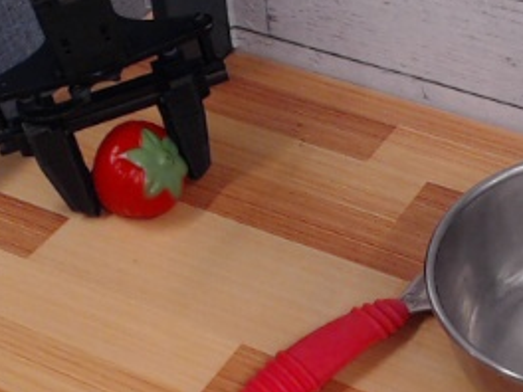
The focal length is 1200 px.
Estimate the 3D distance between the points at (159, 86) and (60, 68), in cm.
4.3
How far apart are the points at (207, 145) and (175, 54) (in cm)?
4.1
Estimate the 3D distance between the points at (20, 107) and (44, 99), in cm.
1.7
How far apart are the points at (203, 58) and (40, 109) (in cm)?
7.0
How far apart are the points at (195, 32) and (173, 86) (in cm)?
2.4
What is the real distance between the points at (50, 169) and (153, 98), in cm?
5.2
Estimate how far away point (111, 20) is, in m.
0.473
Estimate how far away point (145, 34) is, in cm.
49.7
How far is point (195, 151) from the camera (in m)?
0.520
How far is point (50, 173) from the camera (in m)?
0.502
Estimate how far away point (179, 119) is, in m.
0.506
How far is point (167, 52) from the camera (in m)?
0.506
